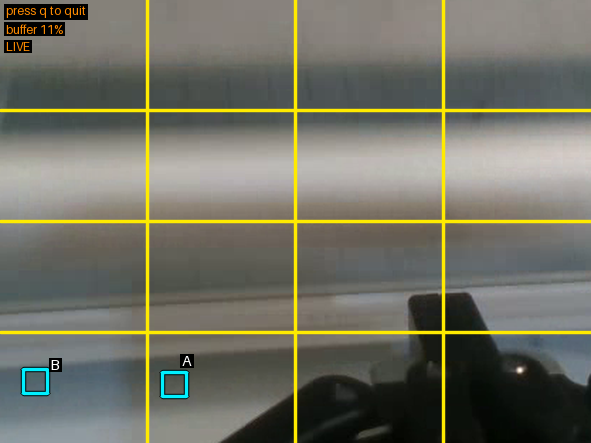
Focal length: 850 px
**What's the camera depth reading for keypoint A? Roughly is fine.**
42cm

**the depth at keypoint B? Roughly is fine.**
42cm

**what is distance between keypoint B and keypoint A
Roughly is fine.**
7cm

